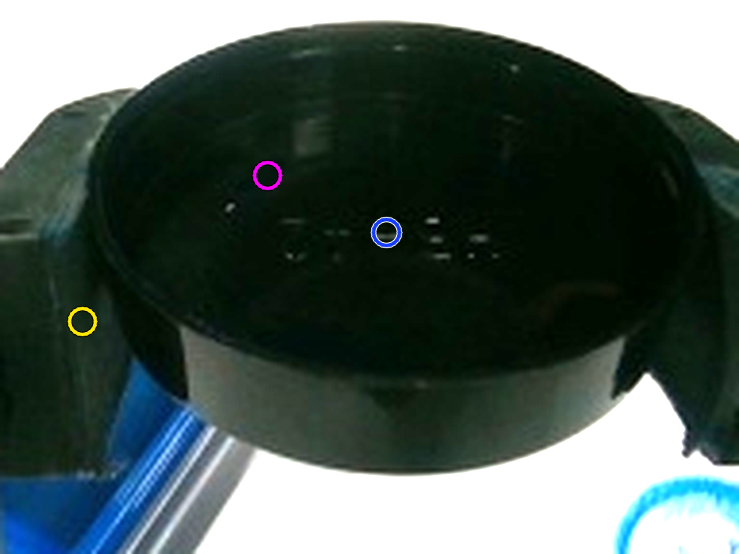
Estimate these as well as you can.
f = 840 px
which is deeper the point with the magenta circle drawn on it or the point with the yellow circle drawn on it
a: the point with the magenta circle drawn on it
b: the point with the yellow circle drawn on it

a

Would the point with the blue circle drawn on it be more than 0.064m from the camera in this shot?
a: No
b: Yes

b

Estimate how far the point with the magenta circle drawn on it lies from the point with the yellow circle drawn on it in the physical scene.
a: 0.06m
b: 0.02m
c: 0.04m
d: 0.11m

c

